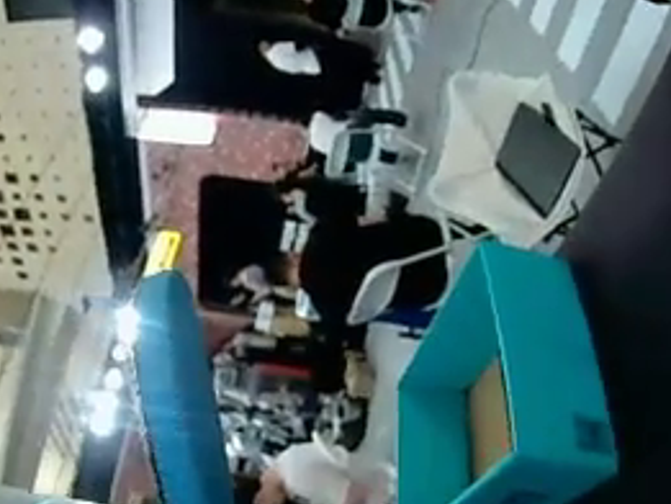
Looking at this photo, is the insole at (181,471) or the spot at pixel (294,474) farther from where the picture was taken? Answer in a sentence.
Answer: The farther one is the spot at pixel (294,474).
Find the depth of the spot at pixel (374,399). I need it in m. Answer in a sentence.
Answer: I'd say 4.49 m.
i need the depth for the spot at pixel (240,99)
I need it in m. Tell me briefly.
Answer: Maybe 6.32 m.
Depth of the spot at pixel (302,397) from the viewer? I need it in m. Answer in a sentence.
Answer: It's 4.87 m away.
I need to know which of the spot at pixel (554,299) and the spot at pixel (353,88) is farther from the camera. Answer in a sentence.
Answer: The farther one is the spot at pixel (353,88).
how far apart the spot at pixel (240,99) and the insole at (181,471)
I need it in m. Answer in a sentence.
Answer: I get 6.61 m.
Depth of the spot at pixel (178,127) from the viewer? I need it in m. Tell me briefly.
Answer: Estimated at 6.62 m.
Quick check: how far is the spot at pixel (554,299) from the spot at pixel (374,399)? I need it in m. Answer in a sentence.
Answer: My estimate is 4.03 m.
